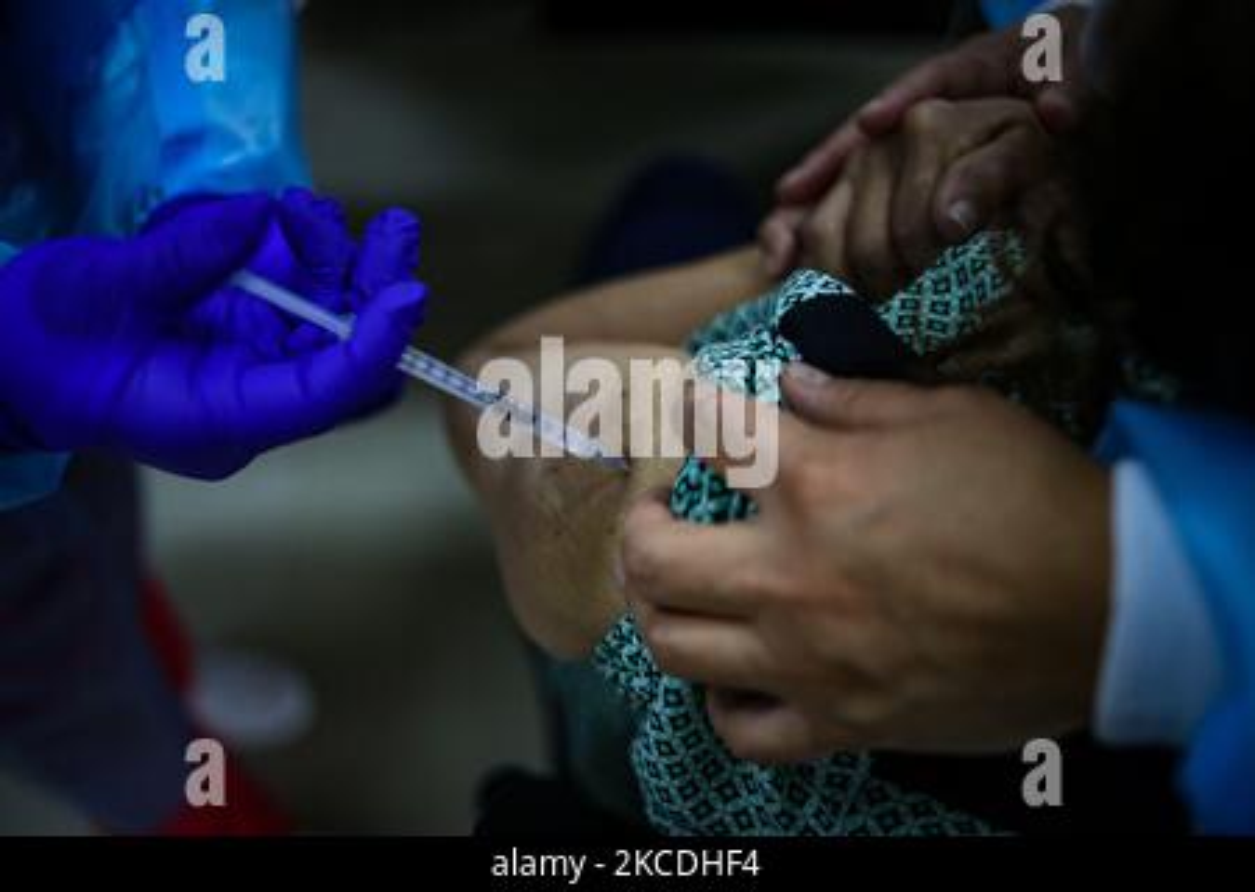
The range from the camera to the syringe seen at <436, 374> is 448 millimeters.
